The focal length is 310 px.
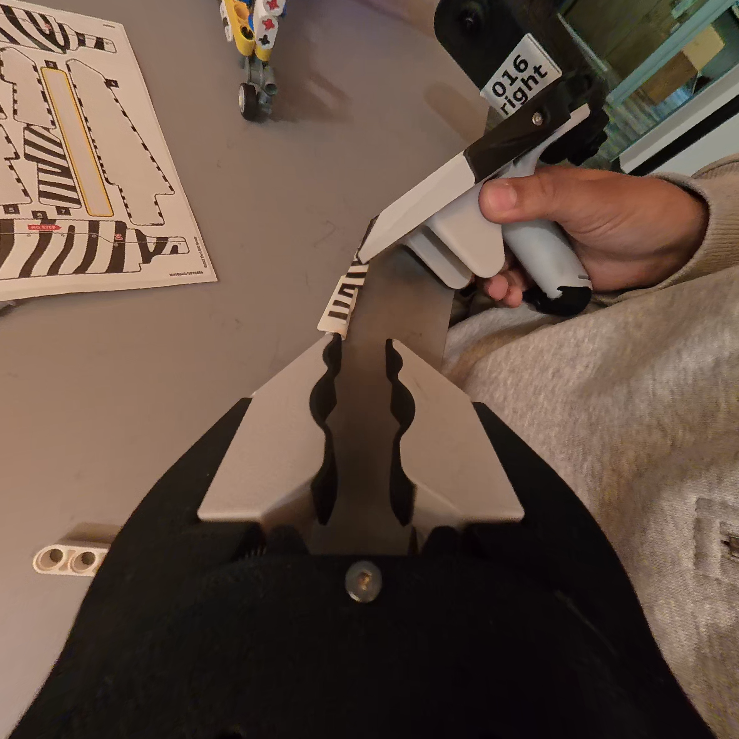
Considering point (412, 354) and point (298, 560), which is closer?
point (298, 560)

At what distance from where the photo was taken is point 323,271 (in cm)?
16.8

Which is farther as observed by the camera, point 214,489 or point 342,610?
point 214,489

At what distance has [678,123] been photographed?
6.167 feet

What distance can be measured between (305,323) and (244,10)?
14.2 centimetres

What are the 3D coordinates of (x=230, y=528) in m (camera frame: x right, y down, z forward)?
(-0.028, 0.031, 0.061)

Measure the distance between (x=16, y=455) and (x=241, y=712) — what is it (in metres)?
0.11

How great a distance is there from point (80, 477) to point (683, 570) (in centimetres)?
20.4

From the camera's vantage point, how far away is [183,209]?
142 millimetres

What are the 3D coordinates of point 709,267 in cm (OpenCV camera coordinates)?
(18.7, -5.6, 17.0)

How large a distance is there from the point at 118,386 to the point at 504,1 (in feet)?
0.86

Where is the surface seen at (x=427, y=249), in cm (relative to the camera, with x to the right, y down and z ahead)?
(3.4, -7.0, 18.1)

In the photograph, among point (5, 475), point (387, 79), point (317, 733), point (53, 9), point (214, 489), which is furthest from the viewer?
point (387, 79)

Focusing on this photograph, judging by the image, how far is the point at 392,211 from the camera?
14.9 cm

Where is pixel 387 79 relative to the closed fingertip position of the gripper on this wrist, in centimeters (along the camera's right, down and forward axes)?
(1.4, -21.2, 8.9)

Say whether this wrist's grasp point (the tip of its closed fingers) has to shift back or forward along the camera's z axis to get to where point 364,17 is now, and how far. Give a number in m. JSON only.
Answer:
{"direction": "forward", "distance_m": 0.098}

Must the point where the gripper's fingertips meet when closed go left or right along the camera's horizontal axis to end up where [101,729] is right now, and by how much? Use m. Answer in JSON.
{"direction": "left", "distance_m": 0.032}

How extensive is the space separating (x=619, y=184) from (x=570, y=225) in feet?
0.09

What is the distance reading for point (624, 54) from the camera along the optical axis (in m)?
2.87

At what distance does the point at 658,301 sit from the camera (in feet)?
0.55

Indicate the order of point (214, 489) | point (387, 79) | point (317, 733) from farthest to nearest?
point (387, 79)
point (214, 489)
point (317, 733)

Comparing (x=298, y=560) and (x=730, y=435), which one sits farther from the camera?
(x=730, y=435)

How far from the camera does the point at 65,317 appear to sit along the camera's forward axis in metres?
0.11

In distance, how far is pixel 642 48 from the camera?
278.3cm

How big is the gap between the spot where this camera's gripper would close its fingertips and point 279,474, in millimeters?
92

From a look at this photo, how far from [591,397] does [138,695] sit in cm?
18.8

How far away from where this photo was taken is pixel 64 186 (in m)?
0.12
